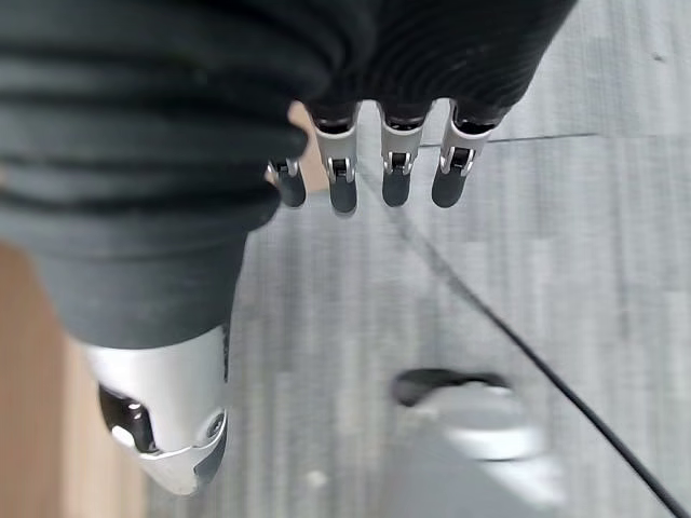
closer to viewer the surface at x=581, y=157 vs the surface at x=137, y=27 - the surface at x=137, y=27
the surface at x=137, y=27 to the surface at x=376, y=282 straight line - 590 mm
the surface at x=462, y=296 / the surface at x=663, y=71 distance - 512 mm
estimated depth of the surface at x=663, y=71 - 570 mm
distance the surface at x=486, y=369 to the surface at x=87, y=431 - 705 mm
